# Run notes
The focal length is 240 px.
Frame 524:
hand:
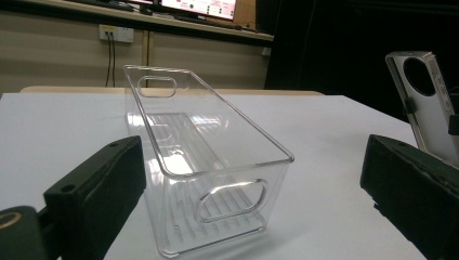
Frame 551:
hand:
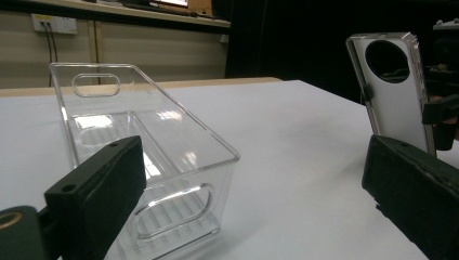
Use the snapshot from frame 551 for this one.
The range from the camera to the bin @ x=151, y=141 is 29.1 centimeters.
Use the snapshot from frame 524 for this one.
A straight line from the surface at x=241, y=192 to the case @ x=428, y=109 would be 26.8 centimeters long.
